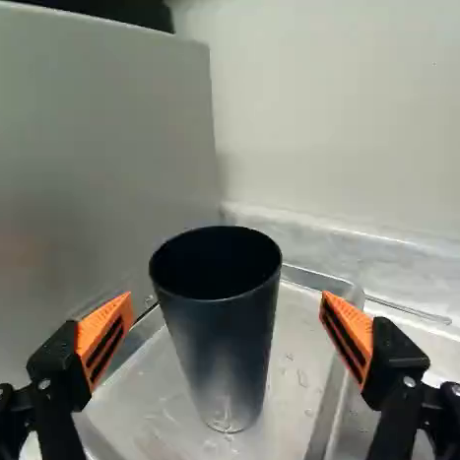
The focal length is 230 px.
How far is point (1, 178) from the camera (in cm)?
15.4
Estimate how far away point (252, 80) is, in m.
0.341
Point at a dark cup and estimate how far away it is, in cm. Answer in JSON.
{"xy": [221, 343], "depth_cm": 13.9}
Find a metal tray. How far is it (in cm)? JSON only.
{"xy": [295, 368], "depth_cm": 25.3}
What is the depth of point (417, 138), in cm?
27.4
